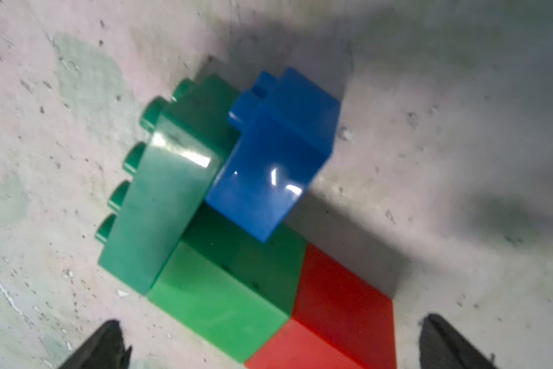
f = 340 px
Tell me if the fingertips are on the left or right side of the red square brick @ 328,361 as seen in the image.
Answer:
left
When the red square brick @ 328,361 is moved to the green square brick @ 226,284, does it go right or left in the photo?
Answer:
left
Toward the green square brick @ 226,284, does the red square brick @ 328,361 need to move up or down in the image?
Answer:
up
